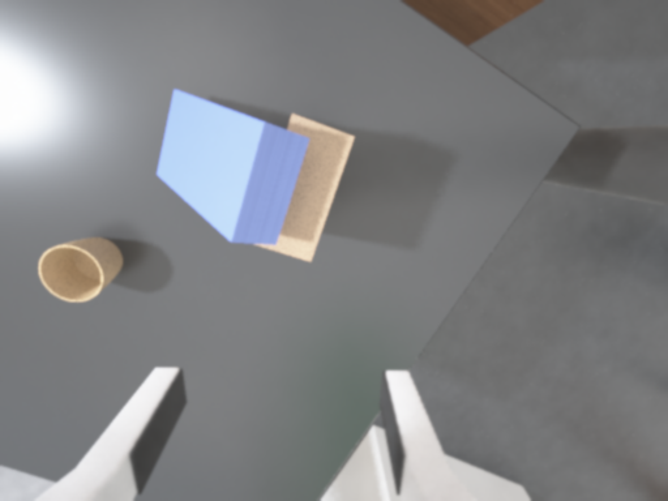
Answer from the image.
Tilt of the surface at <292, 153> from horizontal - 39°
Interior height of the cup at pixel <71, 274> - 34 millimetres
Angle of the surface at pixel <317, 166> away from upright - 90°
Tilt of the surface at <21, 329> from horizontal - 0°
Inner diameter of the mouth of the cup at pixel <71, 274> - 44 millimetres
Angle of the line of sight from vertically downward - 18°
